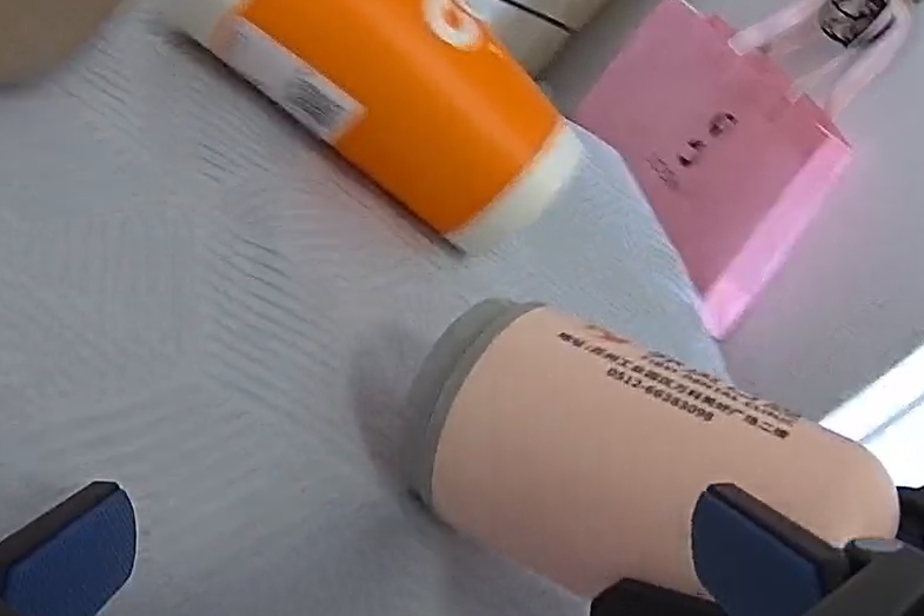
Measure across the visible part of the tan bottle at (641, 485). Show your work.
Physical size ≈ 5.8 cm
Edge pixels: (589, 598), (696, 371)
Apparent size = √((696 - 589)² + (598 - 371)²) = 251 px
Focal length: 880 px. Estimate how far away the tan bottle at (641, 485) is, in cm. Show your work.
Depth = focal length × physical size / apparent size = 880 × 5.8 / 251 = 20.3 cm
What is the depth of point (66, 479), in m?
0.17
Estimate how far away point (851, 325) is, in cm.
78.0
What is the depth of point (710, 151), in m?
0.89
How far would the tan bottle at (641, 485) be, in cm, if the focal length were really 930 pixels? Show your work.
Depth = focal length × physical size / apparent size = 930 × 5.8 / 251 = 21.5 cm
